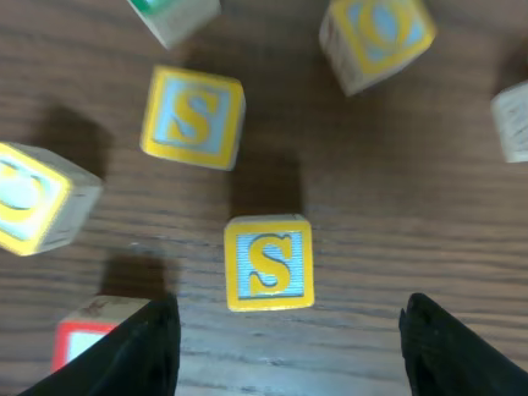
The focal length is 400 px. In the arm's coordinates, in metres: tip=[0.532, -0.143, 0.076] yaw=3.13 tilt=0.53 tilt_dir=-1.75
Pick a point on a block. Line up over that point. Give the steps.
Block: pixel (269, 281)
Where the gripper would land: (272, 282)
Offset right in the picture ~ -0.001 m
Offset up in the picture ~ 0.001 m
Picture right, in the arm's axes = (cos(yaw), sin(yaw)) = (cos(3.13), sin(3.13)) = (-1.000, 0.012)
Picture up, in the arm's axes = (-sin(yaw), cos(yaw)) = (-0.012, -1.000)
Move = offset right * picture right + offset up * picture up = -0.001 * (-1.000, 0.012) + 0.001 * (-0.012, -1.000) = (0.001, -0.001) m
Goal = tip + move = (0.532, -0.143) + (0.001, -0.001) = (0.533, -0.144) m
Length of the move = sqrt(0.001**2 + (-0.001)**2) = 0.001 m
Lined up already (within 0.02 m)? 0.001 < 0.02, so yes
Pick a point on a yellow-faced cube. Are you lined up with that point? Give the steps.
Yellow-faced cube: pixel (378, 31)
Where the gripper would land: (272, 282)
Offset right in the picture ~ 0.037 m
Offset up in the picture ~ 0.089 m
Picture right, in the arm's axes = (cos(yaw), sin(yaw)) = (cos(3.13), sin(3.13)) = (-1.000, 0.012)
Picture up, in the arm's axes = (-sin(yaw), cos(yaw)) = (-0.012, -1.000)
Move = offset right * picture right + offset up * picture up = 0.037 * (-1.000, 0.012) + 0.089 * (-0.012, -1.000) = (-0.038, -0.089) m
Goal = tip + move = (0.532, -0.143) + (-0.038, -0.089) = (0.494, -0.232) m
Length of the move = sqrt((-0.038)**2 + (-0.089)**2) = 0.097 m
Lined up (within 0.02 m)? 0.097 >= 0.02, so no
